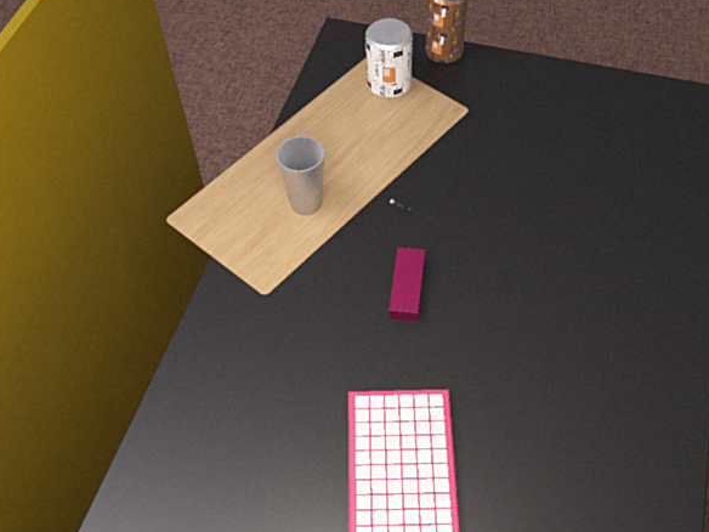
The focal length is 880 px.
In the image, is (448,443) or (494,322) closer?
(448,443)

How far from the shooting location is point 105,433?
1.911 m

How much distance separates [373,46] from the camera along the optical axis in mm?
1386

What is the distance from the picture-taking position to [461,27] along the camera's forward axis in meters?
1.455

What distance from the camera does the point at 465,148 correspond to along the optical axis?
1.396 m

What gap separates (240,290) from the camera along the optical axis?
1253 millimetres

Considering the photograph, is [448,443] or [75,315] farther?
[75,315]

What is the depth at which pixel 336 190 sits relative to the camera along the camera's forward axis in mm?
1354

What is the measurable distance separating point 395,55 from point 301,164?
24.4 centimetres

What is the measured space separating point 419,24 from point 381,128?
5.081 ft

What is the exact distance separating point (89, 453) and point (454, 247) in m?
1.005

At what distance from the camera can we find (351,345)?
1.195 m

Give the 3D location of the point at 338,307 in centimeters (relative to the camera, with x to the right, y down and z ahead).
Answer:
(-2.3, 5.9, 123.0)

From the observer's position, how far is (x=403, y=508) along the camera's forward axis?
1047mm

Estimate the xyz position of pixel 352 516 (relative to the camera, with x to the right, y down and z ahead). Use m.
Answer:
(-0.002, 0.299, 1.043)

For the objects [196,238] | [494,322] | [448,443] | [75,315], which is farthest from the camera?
[75,315]

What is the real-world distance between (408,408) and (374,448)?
0.071 m

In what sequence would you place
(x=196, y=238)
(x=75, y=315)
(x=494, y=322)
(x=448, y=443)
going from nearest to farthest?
(x=448, y=443) < (x=494, y=322) < (x=196, y=238) < (x=75, y=315)

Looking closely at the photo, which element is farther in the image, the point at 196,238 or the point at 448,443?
the point at 196,238

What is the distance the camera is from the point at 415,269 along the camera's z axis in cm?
123.5

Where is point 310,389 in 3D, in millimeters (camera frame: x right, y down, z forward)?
(-59, 163, 1158)

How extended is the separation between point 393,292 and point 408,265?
0.050 metres
